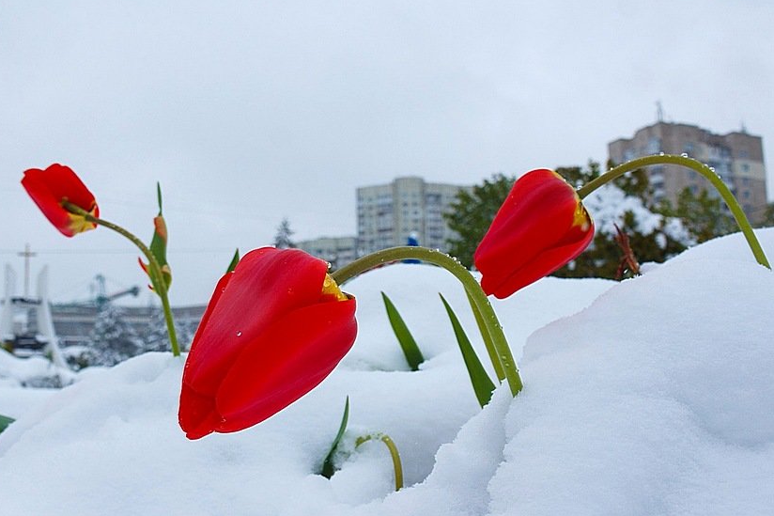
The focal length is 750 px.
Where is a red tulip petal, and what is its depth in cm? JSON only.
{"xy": [250, 309], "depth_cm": 23.4}
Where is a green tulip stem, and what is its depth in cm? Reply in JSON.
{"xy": [693, 166], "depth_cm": 31.9}
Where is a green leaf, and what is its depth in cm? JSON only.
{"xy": [470, 359], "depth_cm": 32.5}
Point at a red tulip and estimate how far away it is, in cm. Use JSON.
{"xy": [263, 341], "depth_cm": 23.1}
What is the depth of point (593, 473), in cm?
22.9
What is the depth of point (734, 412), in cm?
24.7
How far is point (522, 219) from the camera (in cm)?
27.6
